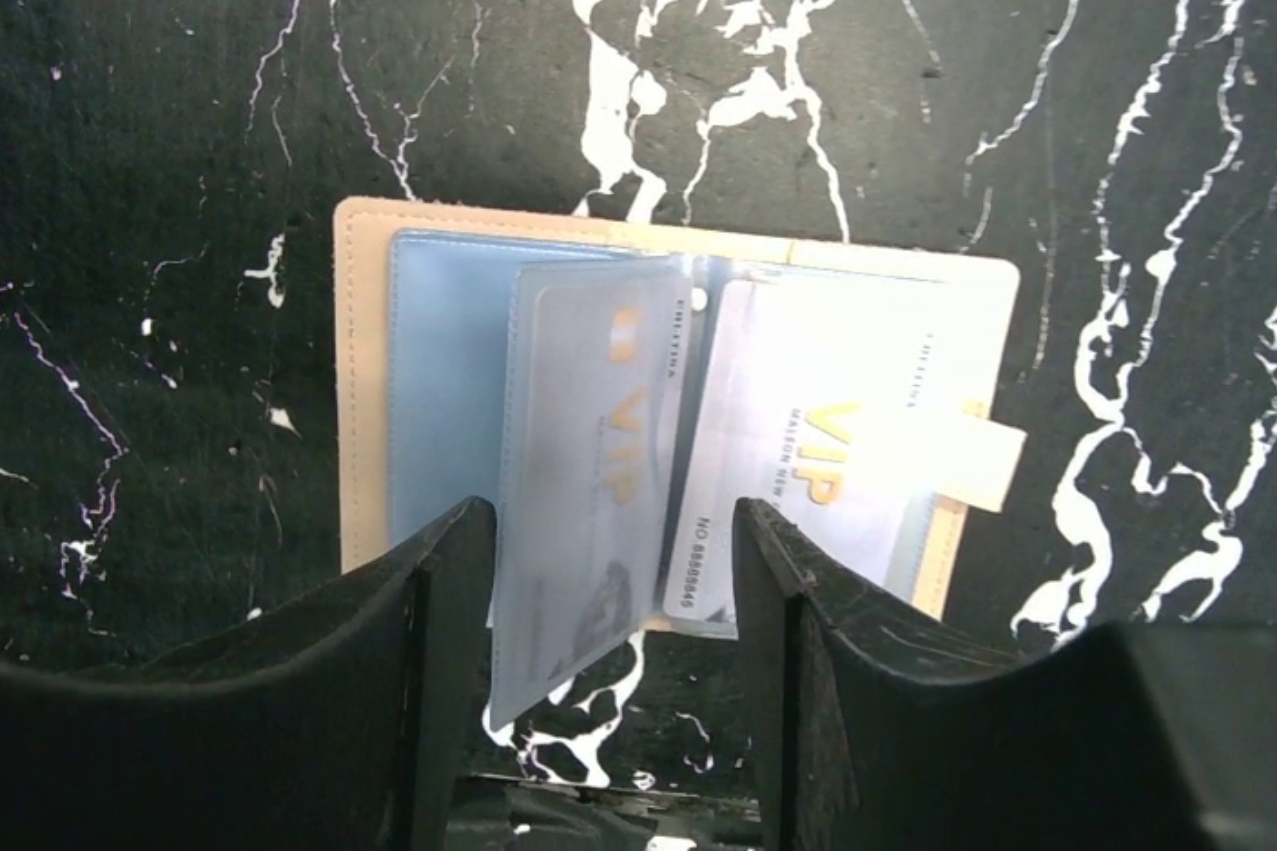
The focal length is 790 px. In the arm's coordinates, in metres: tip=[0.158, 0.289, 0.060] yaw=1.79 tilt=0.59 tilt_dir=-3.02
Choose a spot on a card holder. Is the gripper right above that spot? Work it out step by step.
Card holder: pixel (367, 398)
Going straight down, the gripper lands at: (606, 483)
Offset right in the image ~ -0.054 m
Offset up in the image ~ 0.014 m
Image right, in the arm's axes = (cos(yaw), sin(yaw)) = (cos(1.79), sin(1.79)) = (-0.217, 0.976)
Image up, in the arm's axes = (-sin(yaw), cos(yaw)) = (-0.976, -0.217)
Move = offset right * image right + offset up * image up = -0.054 * (-0.217, 0.976) + 0.014 * (-0.976, -0.217) = (-0.002, -0.056) m
Goal = tip + move = (0.158, 0.289) + (-0.002, -0.056) = (0.156, 0.233) m
Distance to move = sqrt((-0.002)**2 + (-0.056)**2) = 0.056 m
Lined up (within 0.02 m)? 0.056 >= 0.02, so no
